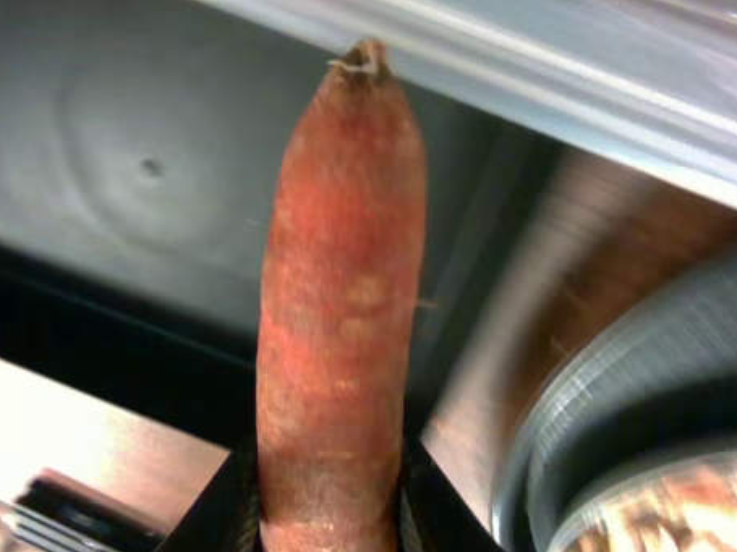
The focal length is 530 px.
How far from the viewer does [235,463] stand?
0.08 metres

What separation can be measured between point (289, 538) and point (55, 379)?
186 mm

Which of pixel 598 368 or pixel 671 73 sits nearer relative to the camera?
pixel 671 73

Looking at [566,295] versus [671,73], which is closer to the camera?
[671,73]

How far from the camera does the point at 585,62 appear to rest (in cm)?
15.0

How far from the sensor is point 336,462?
79 millimetres

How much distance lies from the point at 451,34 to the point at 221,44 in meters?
0.07

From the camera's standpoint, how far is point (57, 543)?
36.7 cm

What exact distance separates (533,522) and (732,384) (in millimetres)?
102

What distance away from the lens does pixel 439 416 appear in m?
0.24

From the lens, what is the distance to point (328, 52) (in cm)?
16.4

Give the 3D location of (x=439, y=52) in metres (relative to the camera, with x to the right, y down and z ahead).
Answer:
(0.021, -0.066, 0.157)

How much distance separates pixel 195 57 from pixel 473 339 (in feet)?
0.47

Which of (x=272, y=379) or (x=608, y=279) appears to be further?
(x=608, y=279)

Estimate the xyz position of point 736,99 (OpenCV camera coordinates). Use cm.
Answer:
(9.9, -4.8, 14.7)

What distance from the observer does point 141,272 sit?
23.1 centimetres

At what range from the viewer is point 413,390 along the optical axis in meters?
0.23

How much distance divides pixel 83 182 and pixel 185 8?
0.291 ft

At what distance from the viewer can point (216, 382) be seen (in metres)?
0.24

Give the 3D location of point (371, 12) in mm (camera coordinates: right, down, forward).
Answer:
(1, -78, 154)

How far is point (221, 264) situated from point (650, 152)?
0.16 metres

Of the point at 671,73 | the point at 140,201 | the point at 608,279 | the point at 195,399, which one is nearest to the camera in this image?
the point at 671,73

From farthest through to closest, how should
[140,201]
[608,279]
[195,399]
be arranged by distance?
[195,399]
[140,201]
[608,279]
